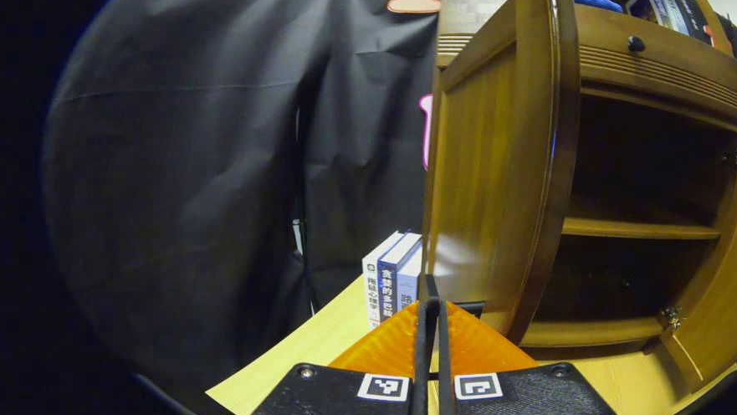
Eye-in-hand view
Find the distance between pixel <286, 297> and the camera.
72.7cm

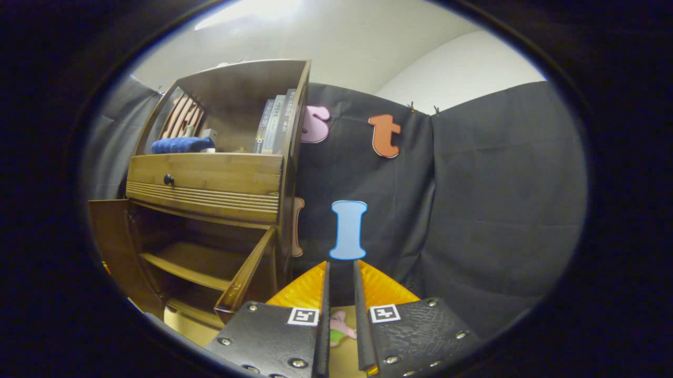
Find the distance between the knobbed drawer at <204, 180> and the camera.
26.8cm

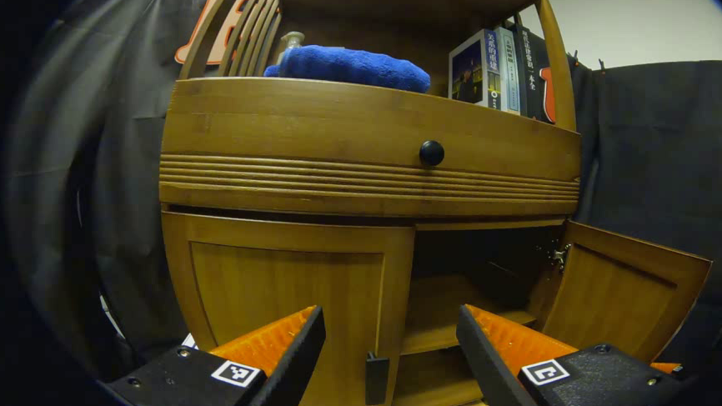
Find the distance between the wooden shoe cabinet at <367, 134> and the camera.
24.3cm

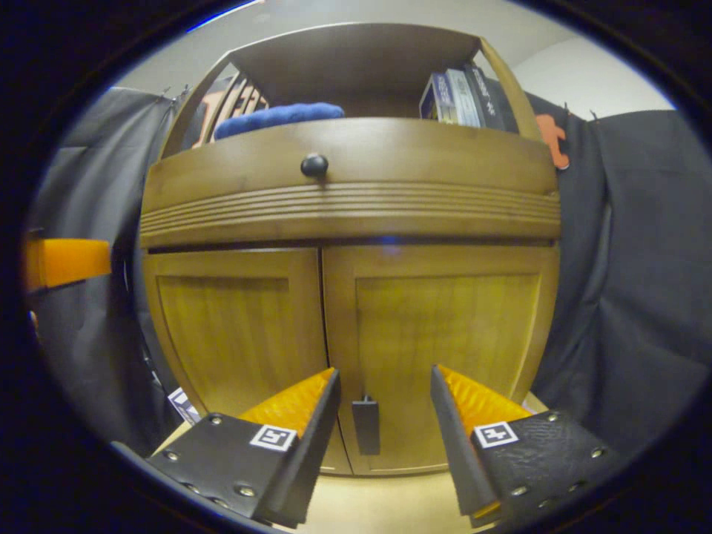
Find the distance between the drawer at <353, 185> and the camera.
20.5cm

